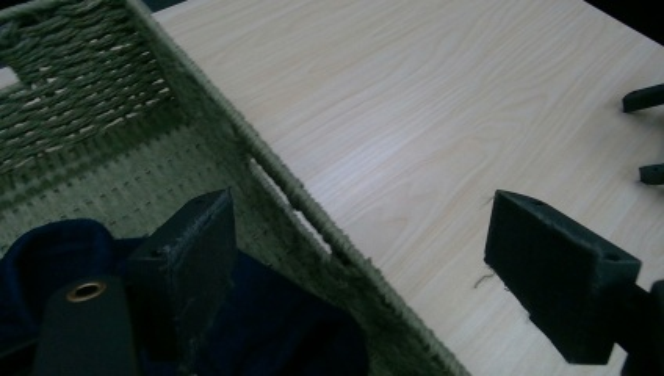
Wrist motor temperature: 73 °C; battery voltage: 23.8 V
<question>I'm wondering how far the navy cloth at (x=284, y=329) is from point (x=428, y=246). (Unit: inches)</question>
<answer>5.5 inches</answer>
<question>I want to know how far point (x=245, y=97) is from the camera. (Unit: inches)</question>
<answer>13.5 inches</answer>
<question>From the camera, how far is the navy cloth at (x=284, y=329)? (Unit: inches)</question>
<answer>8.2 inches</answer>
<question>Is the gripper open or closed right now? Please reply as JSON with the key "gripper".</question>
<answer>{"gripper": "open"}</answer>
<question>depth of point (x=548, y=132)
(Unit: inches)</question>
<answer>14.1 inches</answer>
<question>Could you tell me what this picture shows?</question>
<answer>A gripper's two dark jaws are spread over the edge of a green woven basket holding dark blue cloth, on a pale wood-grain surface.</answer>
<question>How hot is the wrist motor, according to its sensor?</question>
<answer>73 °C</answer>
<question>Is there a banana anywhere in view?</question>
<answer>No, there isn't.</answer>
